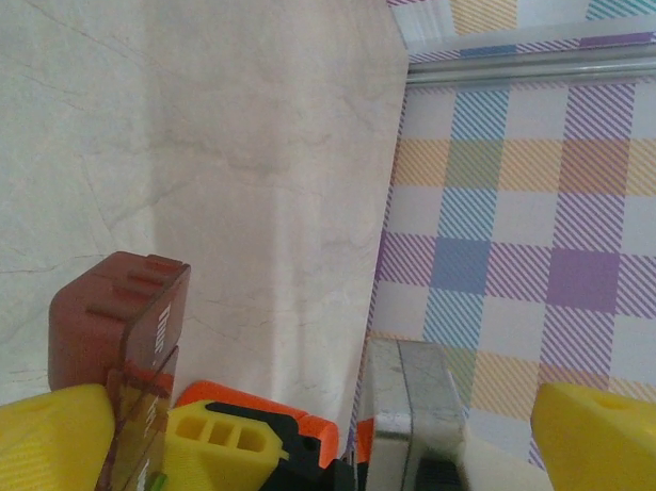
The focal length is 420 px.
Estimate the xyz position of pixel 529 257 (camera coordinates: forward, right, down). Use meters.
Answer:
(0.664, 0.317, 0.018)

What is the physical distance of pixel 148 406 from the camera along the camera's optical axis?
0.379 feet

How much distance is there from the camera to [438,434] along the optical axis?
0.098m

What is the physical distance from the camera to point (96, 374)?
9.2 centimetres

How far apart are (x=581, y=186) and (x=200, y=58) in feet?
2.005

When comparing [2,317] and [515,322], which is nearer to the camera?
[2,317]

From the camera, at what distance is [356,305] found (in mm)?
613

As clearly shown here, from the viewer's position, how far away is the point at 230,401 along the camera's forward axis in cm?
30.4

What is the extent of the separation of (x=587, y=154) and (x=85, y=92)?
0.699 m

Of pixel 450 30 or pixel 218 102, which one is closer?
pixel 218 102

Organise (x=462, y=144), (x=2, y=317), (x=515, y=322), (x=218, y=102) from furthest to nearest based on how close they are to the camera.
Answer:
(x=462, y=144) > (x=515, y=322) > (x=218, y=102) > (x=2, y=317)

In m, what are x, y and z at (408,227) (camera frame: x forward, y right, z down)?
(0.744, 0.141, -0.032)

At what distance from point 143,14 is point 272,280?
0.235 meters

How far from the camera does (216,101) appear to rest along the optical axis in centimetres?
29.8

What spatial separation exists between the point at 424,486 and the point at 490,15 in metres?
0.689

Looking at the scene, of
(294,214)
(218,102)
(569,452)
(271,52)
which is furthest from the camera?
(294,214)

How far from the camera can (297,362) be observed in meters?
0.458

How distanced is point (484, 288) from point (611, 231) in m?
0.199

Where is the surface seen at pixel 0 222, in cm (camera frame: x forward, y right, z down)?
(18.0, -14.5, -1.0)

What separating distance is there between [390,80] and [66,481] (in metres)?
0.663

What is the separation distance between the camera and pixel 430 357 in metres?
0.124

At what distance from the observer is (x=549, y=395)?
8.7 centimetres

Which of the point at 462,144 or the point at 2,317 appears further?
the point at 462,144
